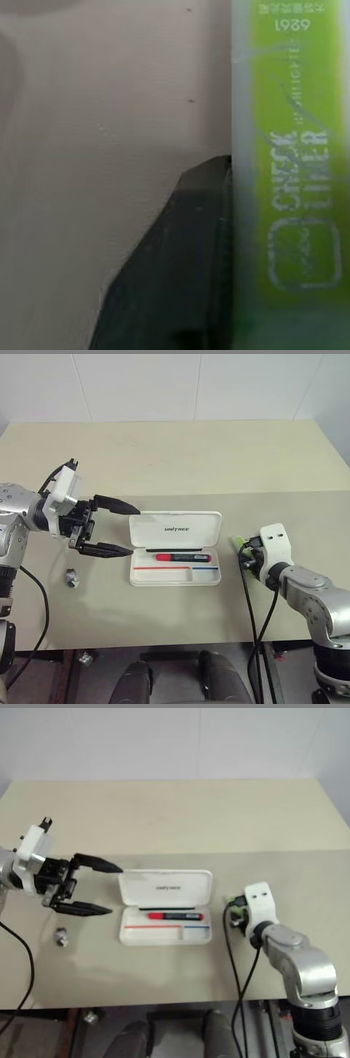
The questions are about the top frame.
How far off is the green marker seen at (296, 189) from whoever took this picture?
~82 millimeters.
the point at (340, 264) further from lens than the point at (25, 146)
No.
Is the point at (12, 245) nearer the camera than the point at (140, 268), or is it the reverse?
The point at (140, 268).
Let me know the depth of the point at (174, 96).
~113 millimeters.
